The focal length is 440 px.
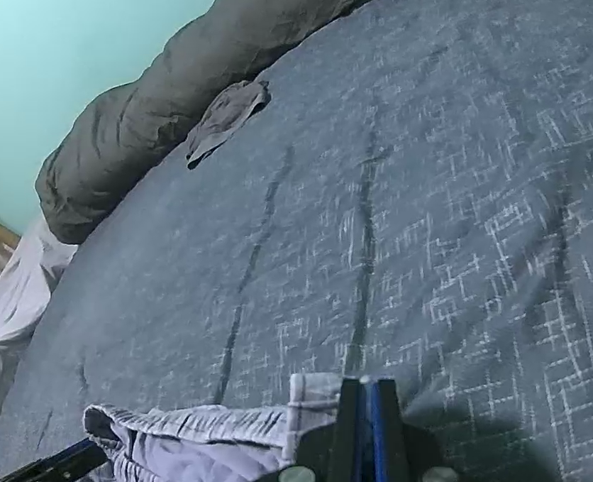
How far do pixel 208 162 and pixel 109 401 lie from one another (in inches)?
14.70

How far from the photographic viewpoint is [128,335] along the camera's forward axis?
45.8 cm

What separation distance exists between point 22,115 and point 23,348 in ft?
2.559

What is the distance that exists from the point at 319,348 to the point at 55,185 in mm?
1048

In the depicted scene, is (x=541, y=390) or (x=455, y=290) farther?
(x=455, y=290)

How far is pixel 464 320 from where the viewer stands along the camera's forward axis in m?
0.166

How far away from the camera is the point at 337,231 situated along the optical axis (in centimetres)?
27.9

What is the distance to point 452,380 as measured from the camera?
15.4 centimetres

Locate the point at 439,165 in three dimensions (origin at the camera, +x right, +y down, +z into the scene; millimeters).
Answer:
(83, -46, 245)

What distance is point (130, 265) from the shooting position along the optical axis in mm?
628

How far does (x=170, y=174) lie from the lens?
78.8cm

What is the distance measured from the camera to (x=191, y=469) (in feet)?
0.640

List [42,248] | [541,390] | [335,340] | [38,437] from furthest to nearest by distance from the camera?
1. [42,248]
2. [38,437]
3. [335,340]
4. [541,390]

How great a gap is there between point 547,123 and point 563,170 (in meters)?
0.042

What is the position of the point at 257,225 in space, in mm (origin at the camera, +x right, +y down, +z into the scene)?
(-34, -14, 376)

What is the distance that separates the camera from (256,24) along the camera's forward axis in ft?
2.320

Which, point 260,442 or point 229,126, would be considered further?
point 229,126

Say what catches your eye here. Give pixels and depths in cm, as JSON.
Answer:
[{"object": "shorts", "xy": [196, 446], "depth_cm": 19.6}]
